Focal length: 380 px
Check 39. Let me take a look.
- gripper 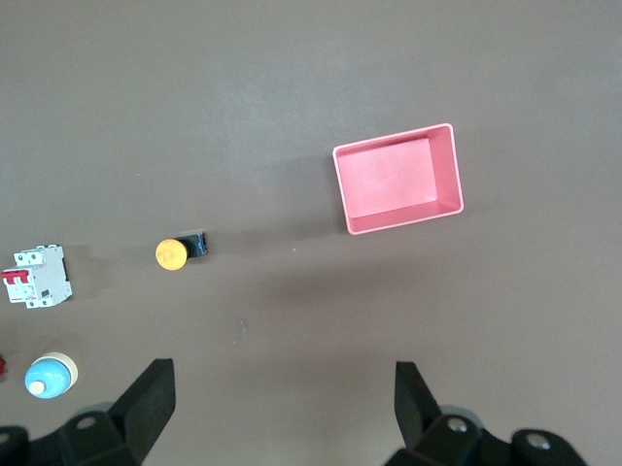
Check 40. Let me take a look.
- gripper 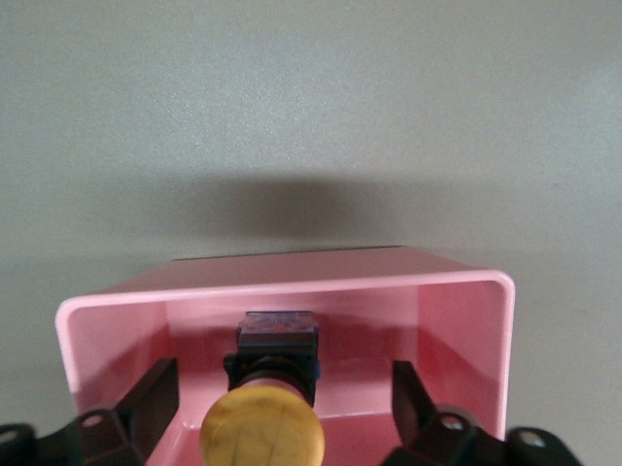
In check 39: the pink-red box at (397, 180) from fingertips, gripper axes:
right: 5.1 inches; up: 3.7 inches; forward: 14.4 inches
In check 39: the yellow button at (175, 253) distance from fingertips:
13.1 inches
